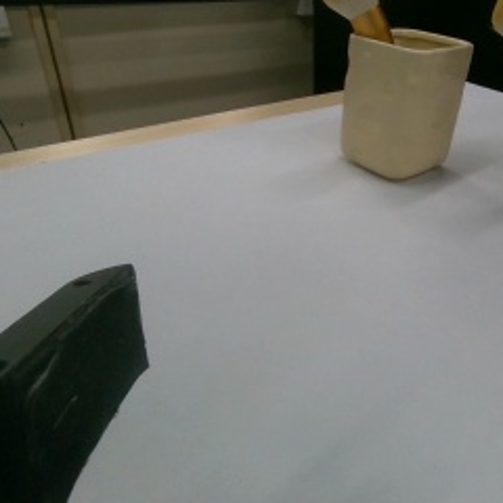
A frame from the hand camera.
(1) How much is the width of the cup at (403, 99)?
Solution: 0.099 meters
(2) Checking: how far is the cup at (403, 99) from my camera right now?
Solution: 0.351 meters
